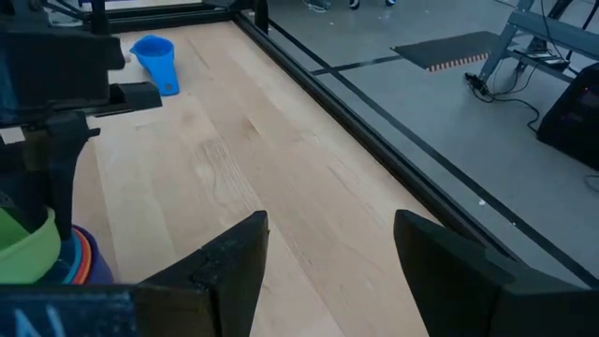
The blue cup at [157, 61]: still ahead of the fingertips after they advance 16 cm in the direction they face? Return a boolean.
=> true
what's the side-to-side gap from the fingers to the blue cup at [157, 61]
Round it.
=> 23 cm to the left
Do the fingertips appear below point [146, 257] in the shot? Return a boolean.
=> false
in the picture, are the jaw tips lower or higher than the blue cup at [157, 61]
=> lower
